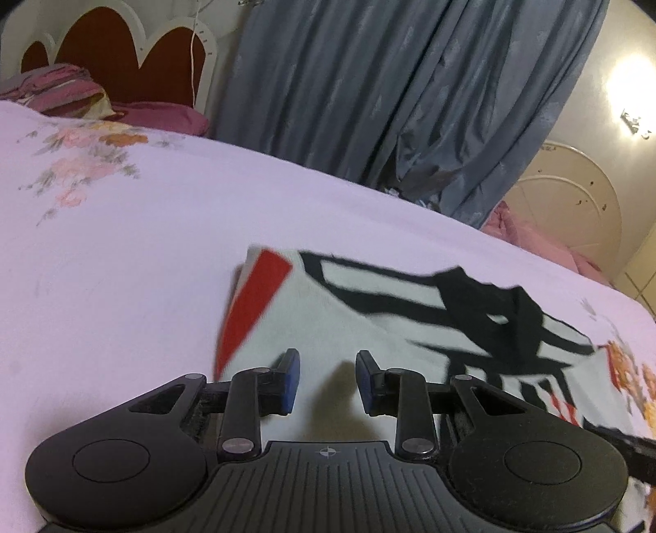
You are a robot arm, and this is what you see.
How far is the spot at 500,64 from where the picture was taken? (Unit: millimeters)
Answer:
876 millimeters
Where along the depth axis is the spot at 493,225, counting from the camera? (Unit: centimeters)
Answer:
135.5 centimeters
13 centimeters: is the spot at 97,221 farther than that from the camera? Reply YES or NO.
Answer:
YES
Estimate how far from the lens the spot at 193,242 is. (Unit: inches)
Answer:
8.0 inches
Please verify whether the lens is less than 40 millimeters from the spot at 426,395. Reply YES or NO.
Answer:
NO
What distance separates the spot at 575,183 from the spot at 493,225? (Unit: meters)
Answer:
0.688 meters
